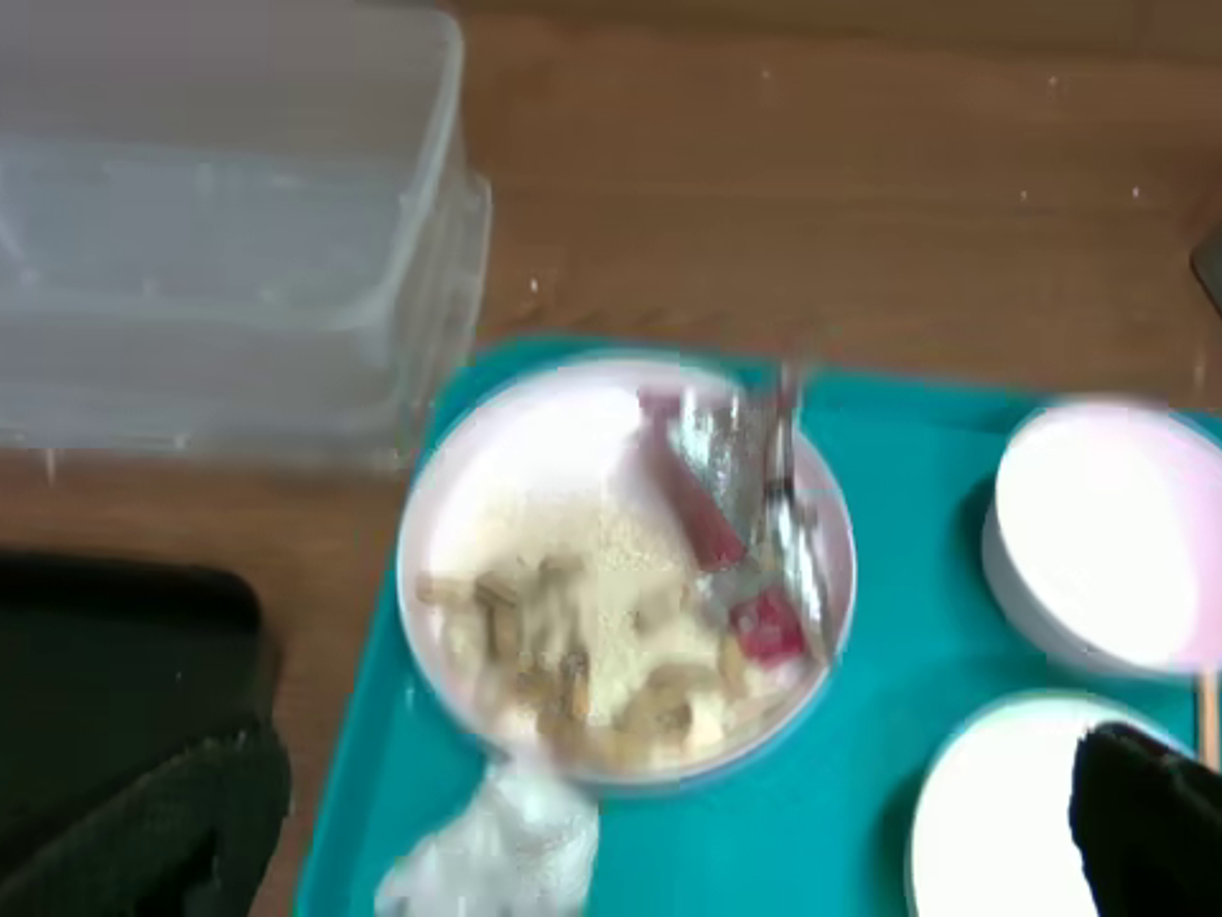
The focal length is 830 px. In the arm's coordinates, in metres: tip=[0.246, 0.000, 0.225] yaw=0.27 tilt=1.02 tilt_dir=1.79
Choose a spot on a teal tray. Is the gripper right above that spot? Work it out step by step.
Teal tray: at (777, 841)
Going straight down, the gripper lands at: (624, 905)
Offset right in the image: about 0.056 m
Offset up in the image: about 0.022 m
Image right, in the arm's axes = (cos(yaw), sin(yaw)) = (cos(0.27), sin(0.27)) = (0.964, 0.267)
Image up, in the arm's axes = (-sin(yaw), cos(yaw)) = (-0.267, 0.964)
Move = offset right * image right + offset up * image up = 0.056 * (0.964, 0.267) + 0.022 * (-0.267, 0.964) = (0.048, 0.036) m
Goal = tip + move = (0.246, 0.000) + (0.048, 0.036) = (0.294, 0.036) m
Distance to move = sqrt(0.048^2 + 0.036^2) = 0.060 m
Lined up (within 0.02 m)? 0.060 >= 0.02, so no
